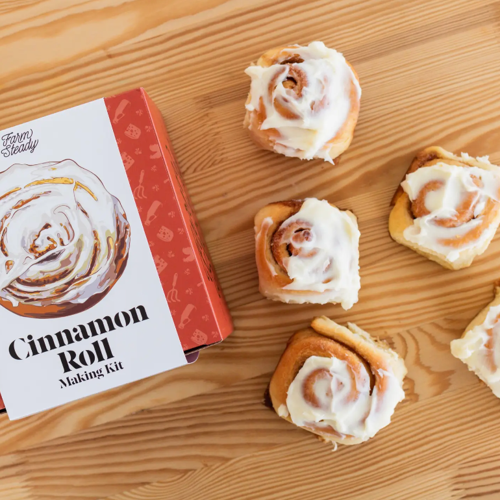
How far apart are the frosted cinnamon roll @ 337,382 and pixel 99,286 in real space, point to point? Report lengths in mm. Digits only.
168
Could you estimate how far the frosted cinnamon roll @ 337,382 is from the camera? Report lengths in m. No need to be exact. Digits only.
0.43
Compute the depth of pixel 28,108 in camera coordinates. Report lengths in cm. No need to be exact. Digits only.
47
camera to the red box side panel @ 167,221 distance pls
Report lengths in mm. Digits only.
371
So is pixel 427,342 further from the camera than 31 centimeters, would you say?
Yes.
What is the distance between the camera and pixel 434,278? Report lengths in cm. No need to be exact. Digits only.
46
